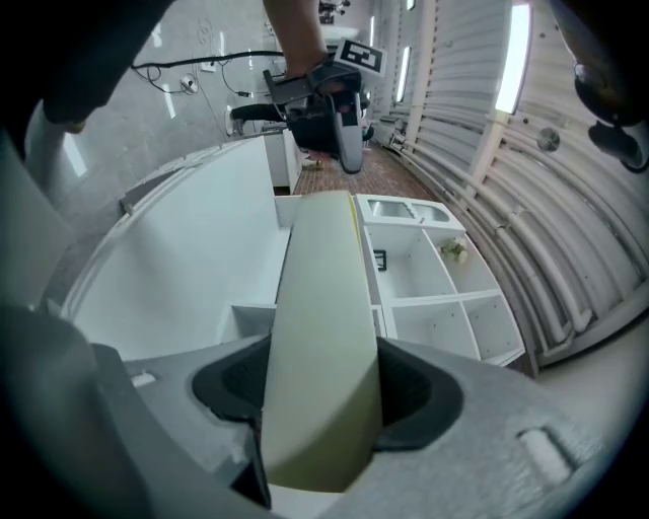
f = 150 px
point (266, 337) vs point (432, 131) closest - point (266, 337)
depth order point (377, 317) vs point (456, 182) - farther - point (456, 182)
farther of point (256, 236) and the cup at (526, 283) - not visible
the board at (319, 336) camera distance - 7.9 cm
